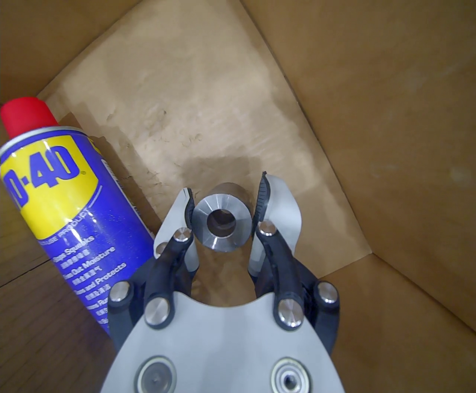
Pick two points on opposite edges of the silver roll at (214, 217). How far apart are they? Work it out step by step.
Physical size ≈ 3.5 cm
Opposite edges: (192, 217), (251, 217)
Size in the image = 251 - 192 = 59 px
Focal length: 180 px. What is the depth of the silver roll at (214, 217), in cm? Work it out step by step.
Depth = focal length · physical size / size in the image = 180 · 3.5 / 59 = 10.7 cm
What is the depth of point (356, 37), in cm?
6.2
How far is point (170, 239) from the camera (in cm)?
8.8
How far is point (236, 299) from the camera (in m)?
0.172
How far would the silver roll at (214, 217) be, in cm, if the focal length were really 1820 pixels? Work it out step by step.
Depth = focal length · physical size / size in the image = 1820 · 3.5 / 59 = 108.0 cm
